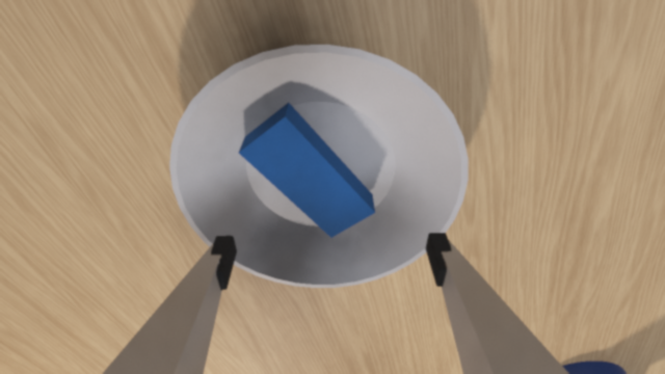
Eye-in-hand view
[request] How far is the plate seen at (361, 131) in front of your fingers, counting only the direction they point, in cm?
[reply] Looks like 6.9 cm.
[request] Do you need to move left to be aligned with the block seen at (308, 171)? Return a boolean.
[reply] true
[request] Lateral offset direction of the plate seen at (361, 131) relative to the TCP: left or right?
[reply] Pretty sure it's right.
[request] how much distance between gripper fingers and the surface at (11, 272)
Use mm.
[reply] Around 254 mm to the surface at (11, 272).
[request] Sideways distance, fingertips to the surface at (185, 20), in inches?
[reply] Something like 2.4 in left.
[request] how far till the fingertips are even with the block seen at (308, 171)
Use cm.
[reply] 5.2 cm ahead.
